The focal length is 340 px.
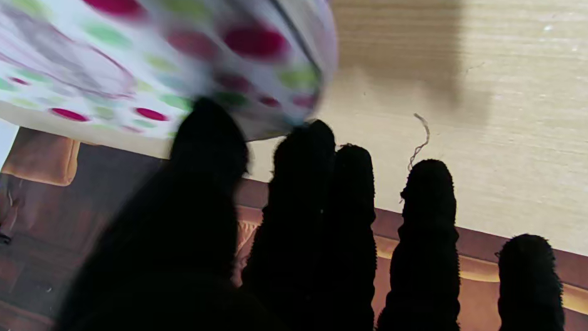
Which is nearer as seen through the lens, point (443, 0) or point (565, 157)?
point (443, 0)

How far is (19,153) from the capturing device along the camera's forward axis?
839 millimetres

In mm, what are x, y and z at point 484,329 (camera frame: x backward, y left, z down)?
(-481, -278, 239)

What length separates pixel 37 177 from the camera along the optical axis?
81.2 cm

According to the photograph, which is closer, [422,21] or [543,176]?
[422,21]

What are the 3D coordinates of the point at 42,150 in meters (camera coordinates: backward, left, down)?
(-0.838, 0.607, -0.037)

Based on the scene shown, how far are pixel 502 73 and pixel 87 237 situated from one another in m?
0.849

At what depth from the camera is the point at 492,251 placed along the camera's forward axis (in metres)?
0.484

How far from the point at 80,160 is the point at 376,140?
2.627 ft

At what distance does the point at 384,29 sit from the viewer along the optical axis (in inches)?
6.12

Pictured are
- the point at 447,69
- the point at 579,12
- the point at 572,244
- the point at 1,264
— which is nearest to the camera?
the point at 579,12

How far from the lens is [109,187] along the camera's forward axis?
0.810 metres

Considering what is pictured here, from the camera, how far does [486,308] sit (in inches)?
19.12

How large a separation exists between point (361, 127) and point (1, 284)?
0.848 meters

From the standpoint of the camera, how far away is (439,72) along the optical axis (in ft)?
0.560

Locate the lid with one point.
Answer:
[111, 46]

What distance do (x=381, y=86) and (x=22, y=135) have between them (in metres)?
0.979

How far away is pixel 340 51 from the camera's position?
0.182m
